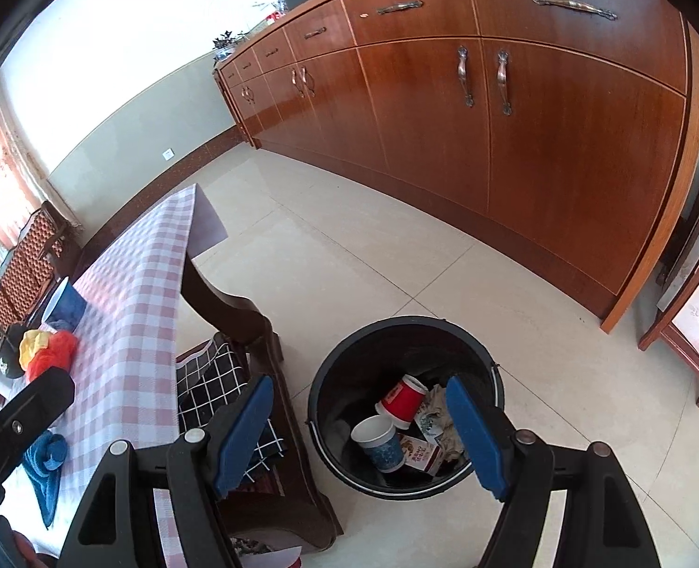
The surface at <295, 352> — depth?
A: 18.1 inches
B: 66.8 inches
C: 28.0 inches
D: 43.2 inches
Answer: C
Tell me: the surface at <350, 476> or the surface at <122, 209>, which is nearer the camera?
A: the surface at <350, 476>
B: the surface at <122, 209>
Answer: A
hey which is further back, the surface at <275, 319> or the surface at <262, 371>
A: the surface at <262, 371>
B: the surface at <275, 319>
Answer: B
how far apart the surface at <275, 319> and the surface at <350, 476>
A: 23.1 inches
B: 10.7 inches
Answer: A
